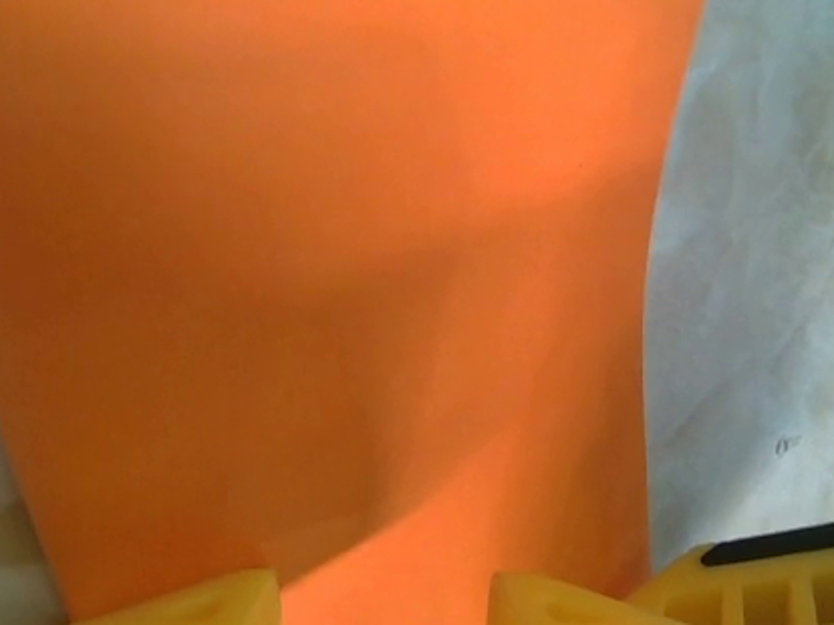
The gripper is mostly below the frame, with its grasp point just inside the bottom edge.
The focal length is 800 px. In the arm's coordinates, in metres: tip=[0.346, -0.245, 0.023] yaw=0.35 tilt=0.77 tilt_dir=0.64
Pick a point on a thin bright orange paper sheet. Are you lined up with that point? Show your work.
Thin bright orange paper sheet: pixel (279, 119)
Spot straight below the gripper: (340, 579)
Offset right in the image ≈ -0.010 m
Offset up in the image ≈ 0.056 m
Image right, in the arm's axes = (cos(yaw), sin(yaw)) = (cos(0.35), sin(0.35)) = (0.939, 0.343)
Image up, in the arm's axes = (-sin(yaw), cos(yaw)) = (-0.343, 0.939)
Move = offset right × image right + offset up × image up = -0.010 × (0.939, 0.343) + 0.056 × (-0.343, 0.939) = (-0.029, 0.049) m
Goal = tip + move = (0.346, -0.245) + (-0.029, 0.049) = (0.317, -0.196) m
Distance to move = √((-0.029)² + 0.049²) = 0.057 m
Lined up (within 0.02 m)? 0.057 ≥ 0.02, so no
